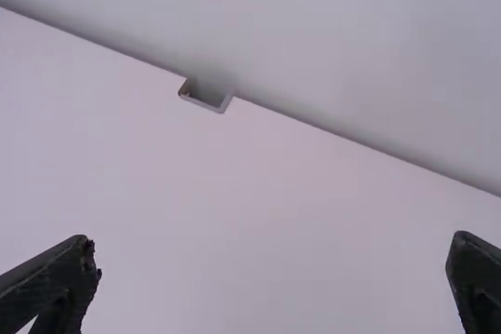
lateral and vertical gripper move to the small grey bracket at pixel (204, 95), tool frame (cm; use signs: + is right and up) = -8.9, -11.3
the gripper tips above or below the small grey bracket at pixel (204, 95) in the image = below
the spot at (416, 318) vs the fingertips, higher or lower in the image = lower
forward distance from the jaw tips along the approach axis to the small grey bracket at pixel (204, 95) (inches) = 15.4
